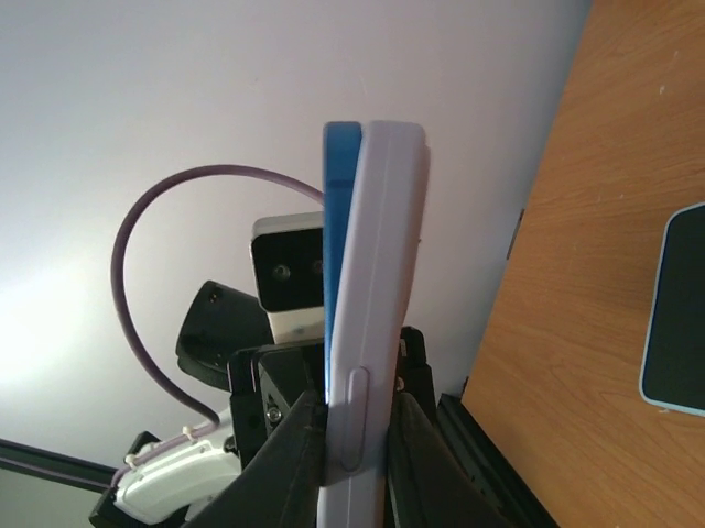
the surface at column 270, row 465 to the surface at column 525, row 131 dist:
75 cm
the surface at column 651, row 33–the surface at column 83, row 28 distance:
77 cm
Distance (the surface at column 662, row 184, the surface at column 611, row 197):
6 cm
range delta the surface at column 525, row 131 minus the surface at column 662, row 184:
33 cm
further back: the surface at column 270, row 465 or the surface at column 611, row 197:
the surface at column 611, row 197
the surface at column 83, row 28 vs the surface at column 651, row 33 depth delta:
20 cm
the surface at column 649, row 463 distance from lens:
30 cm
